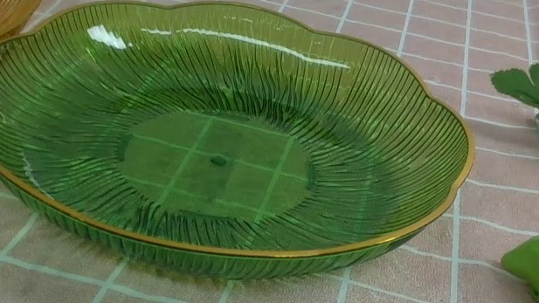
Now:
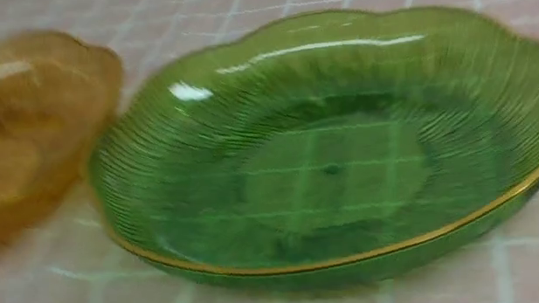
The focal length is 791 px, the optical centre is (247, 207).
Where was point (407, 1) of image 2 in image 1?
[338, 27]
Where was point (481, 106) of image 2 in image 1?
[375, 149]
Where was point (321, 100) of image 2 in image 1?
[230, 92]
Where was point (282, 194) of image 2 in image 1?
[160, 165]
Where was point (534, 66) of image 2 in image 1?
[430, 129]
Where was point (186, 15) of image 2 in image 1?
out of view
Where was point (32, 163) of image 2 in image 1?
out of view
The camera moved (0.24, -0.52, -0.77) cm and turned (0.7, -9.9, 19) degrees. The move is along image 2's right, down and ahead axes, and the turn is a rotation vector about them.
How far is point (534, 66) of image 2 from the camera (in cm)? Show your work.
Match in image 1: (430, 129)
Lens distortion: small
Without the rotation = (430, 129) rotated by (-0.7, 9.9, -19) degrees = (542, 53)
Disparity in y = 53 − 66 = -13 px
Pixels from centre = 53 − 207 = -154 px
Depth = (focal length × move down − pixels from centre × move ahead) / disparity = (791 × (-0.52) − (-154) × (-0.77)) / (-13) = (-411.32 − 118.58) / (-13) = -529.9 / (-13) = 40.8 cm
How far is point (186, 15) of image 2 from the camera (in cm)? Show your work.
Match in image 1: out of view, so can't triangulate
Depth ≈ 65.2 cm
